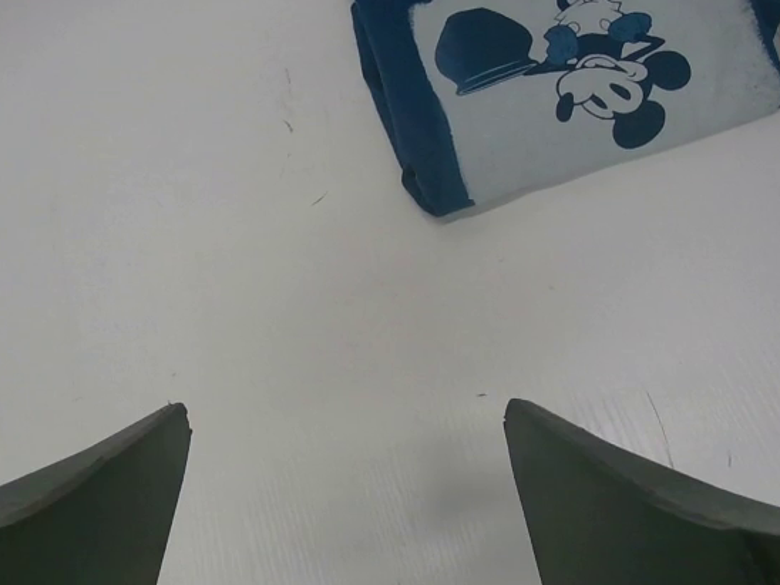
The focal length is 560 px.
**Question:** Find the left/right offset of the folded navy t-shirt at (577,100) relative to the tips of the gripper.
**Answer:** Roughly 0.128m to the right.

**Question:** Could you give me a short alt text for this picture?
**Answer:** Folded blue and white fabric with a Mickey Mouse print lies on a pale surface beyond two dark gripper fingers.

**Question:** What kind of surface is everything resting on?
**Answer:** A scuffed, whitish flat surface

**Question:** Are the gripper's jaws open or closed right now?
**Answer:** Open

